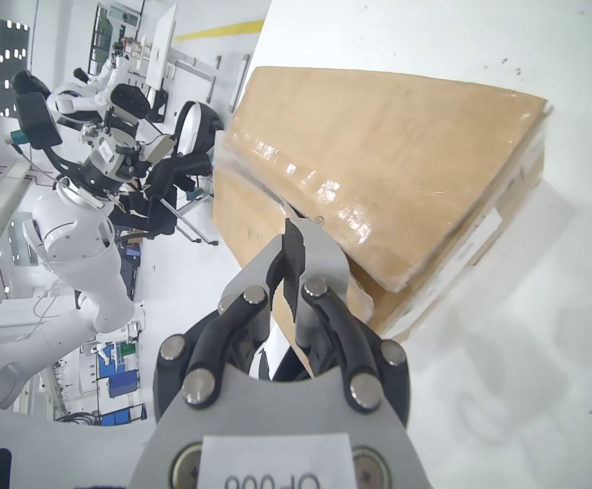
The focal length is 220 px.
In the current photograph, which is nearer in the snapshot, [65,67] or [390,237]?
[390,237]

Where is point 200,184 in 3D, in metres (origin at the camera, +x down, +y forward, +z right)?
(-0.546, 2.483, -0.993)

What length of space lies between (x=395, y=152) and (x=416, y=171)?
1.9 cm

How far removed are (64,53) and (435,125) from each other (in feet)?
24.622

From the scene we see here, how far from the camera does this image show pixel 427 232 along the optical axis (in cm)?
11.7

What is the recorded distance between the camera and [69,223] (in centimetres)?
31.6

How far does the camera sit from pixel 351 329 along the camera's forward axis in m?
0.070

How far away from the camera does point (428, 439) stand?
25.2cm

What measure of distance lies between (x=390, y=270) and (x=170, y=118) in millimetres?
4329

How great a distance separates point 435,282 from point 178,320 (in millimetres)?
3522

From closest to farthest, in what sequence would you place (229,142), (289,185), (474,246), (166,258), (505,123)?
1. (505,123)
2. (474,246)
3. (289,185)
4. (229,142)
5. (166,258)

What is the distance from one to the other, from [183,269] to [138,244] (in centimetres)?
272.4

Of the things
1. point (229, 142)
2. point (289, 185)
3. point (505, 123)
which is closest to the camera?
point (505, 123)

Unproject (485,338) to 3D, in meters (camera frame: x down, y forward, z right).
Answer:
(0.112, 0.219, 0.211)

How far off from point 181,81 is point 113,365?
5.842 metres

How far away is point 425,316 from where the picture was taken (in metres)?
0.268

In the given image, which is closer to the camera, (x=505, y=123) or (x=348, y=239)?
(x=505, y=123)

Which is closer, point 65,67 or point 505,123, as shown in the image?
point 505,123

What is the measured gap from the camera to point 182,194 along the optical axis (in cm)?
239.6

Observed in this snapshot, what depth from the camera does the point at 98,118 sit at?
1.679m

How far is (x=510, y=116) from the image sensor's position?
0.308 feet

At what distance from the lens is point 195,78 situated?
9.171 ft

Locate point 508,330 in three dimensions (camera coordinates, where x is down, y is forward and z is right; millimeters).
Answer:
(99, 204, 224)
